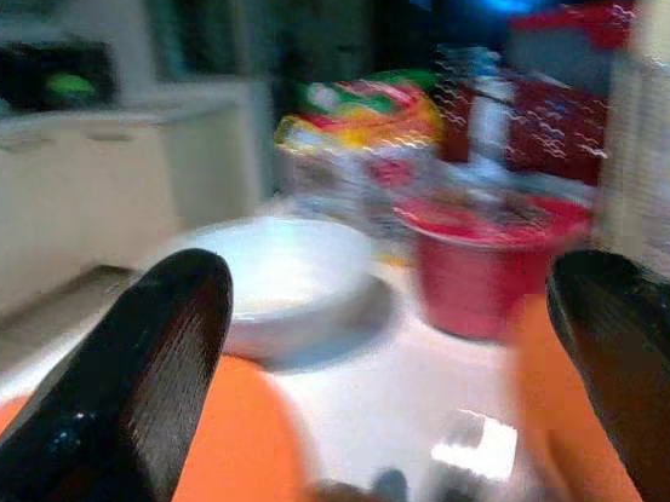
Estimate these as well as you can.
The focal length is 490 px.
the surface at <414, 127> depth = 42.4 cm
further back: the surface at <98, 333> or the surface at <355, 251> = The surface at <355, 251>
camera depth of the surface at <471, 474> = 24.0 cm
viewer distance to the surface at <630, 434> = 7.8 cm
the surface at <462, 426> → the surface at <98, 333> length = 24.2 cm
